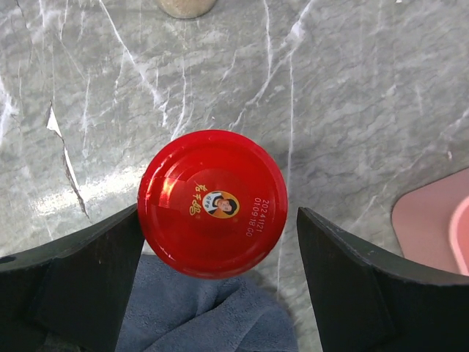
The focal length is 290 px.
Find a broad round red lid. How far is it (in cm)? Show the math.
Location: (214, 202)
Opposite edges: (138, 204), (287, 204)
Apparent size = 287 − 138 = 149 px
Physical size ≈ 6.6 cm
Distance from the camera = focal length × physical size ÷ apparent size = 290 × 6.6 ÷ 149 = 12.8 cm
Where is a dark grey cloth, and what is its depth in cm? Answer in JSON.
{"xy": [178, 312], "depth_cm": 24.9}
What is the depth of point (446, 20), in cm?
26.8
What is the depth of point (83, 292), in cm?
8.9
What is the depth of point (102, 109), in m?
0.251
